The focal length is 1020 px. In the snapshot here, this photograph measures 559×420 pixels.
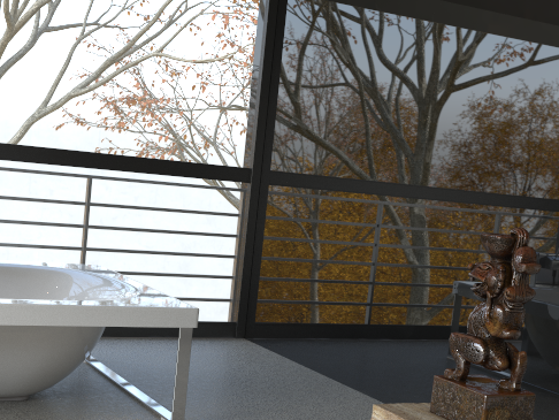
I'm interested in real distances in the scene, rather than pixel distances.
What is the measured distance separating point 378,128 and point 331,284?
914 millimetres

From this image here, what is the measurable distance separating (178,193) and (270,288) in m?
2.11

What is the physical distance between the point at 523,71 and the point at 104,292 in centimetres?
215

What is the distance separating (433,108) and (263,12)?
6444 mm

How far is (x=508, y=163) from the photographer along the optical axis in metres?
4.36

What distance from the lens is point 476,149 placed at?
4559mm

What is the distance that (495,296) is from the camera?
1.86 meters

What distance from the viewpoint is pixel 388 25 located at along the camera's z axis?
5.28 m

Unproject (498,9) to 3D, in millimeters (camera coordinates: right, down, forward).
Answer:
(963, -876, 4500)

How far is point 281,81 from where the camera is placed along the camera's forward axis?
6.29 meters

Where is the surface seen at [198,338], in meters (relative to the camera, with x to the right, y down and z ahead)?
(-0.50, 0.80, 6.33)

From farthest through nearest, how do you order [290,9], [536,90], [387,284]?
[290,9]
[387,284]
[536,90]

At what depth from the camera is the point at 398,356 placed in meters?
4.98

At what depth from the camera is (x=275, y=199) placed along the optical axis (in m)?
6.25

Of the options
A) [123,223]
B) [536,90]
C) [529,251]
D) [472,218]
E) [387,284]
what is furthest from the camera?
[123,223]

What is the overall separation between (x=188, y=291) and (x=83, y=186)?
123cm

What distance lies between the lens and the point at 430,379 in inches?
186

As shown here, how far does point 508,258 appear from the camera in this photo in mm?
1880

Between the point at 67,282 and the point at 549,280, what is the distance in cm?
233

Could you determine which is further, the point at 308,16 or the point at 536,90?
the point at 308,16

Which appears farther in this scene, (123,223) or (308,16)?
(123,223)

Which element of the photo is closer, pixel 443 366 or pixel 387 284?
pixel 443 366

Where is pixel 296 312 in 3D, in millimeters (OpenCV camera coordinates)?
(98, 597, 5922)
